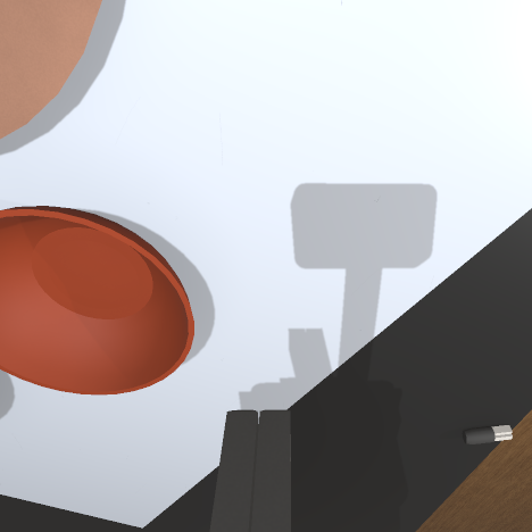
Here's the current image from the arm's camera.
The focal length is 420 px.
**Question:** How far should you strafe to line up with the bowl at x=63, y=299 in metres?
**Answer:** Roughly 0.127 meters left.

**Question:** Am I closer to pixel x=382, y=224 or to the plug?
**Answer:** Closer one's pixel x=382, y=224.

**Question:** Along the approach axis only, how far from the fingertips to the bowl at x=63, y=299 in metres?
**Answer:** The bowl at x=63, y=299: 0.121 meters.

